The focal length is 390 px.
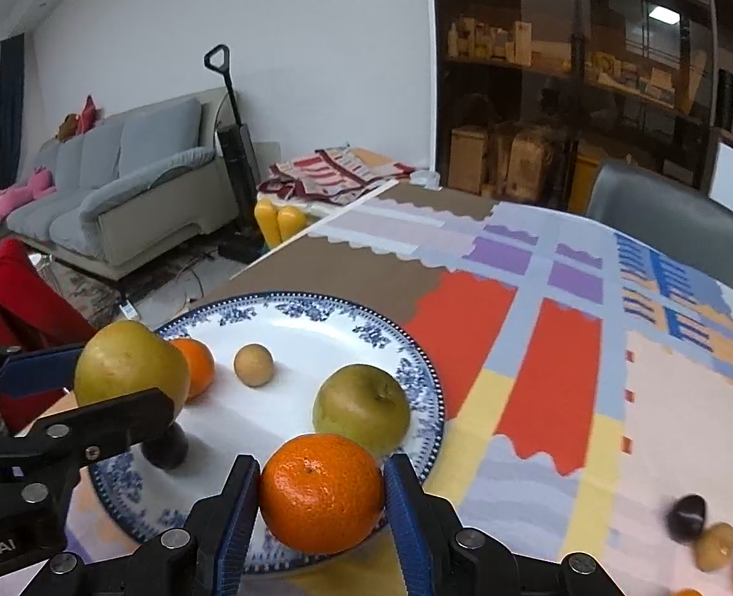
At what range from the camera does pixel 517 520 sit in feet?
0.532

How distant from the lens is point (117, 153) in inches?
81.83

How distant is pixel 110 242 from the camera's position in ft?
4.654

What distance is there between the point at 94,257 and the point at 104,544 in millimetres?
1825

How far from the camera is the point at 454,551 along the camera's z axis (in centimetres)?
6.8

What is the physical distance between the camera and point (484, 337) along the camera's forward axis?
0.931ft

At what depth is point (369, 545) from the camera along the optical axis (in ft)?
0.502

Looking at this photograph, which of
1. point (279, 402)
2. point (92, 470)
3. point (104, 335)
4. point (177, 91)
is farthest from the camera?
point (177, 91)

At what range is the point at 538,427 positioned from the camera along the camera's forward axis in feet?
0.697

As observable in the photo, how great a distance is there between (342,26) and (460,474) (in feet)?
5.615

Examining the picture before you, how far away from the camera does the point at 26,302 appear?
0.314 metres

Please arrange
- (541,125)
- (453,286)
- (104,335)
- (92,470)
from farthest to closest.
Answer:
(541,125)
(453,286)
(92,470)
(104,335)

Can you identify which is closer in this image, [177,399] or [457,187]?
[177,399]

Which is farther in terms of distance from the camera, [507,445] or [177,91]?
[177,91]

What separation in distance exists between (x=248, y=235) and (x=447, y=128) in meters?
1.202

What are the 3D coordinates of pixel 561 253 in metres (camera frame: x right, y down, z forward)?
(0.228, -0.059, 0.417)

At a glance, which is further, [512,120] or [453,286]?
[512,120]

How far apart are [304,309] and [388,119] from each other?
1.438 m

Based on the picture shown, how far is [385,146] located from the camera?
1.580 m

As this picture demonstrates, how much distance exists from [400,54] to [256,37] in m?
0.737

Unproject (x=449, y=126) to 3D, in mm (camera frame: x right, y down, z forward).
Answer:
(274, -557, 1159)

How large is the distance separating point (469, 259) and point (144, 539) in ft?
1.188

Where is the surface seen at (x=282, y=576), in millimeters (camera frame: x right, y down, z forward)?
(-35, 122, 138)
